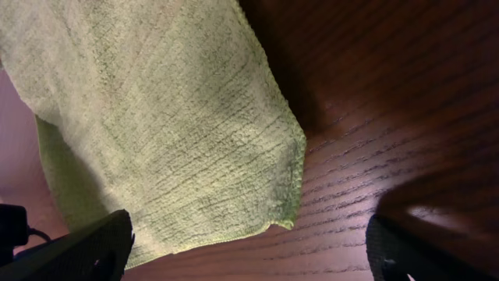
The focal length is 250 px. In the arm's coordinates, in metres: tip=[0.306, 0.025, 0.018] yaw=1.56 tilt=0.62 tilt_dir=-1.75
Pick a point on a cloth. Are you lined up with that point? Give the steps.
Cloth: at (172, 137)
Spot straight below the gripper: (274, 206)
Offset right in the image ~ -0.070 m
Offset up in the image ~ 0.017 m
Image right, in the arm's axes = (cos(yaw), sin(yaw)) = (cos(1.56), sin(1.56)) = (0.011, 1.000)
Image up, in the arm's axes = (-sin(yaw), cos(yaw)) = (-1.000, 0.011)
Move = offset right * image right + offset up * image up = -0.070 * (0.011, 1.000) + 0.017 * (-1.000, 0.011) = (-0.018, -0.070) m
Target = tip + move = (0.306, 0.025) + (-0.018, -0.070) = (0.288, -0.045) m
Length of the move = sqrt((-0.018)**2 + (-0.070)**2) = 0.072 m
Lined up (within 0.02 m)? 0.072 >= 0.02, so no
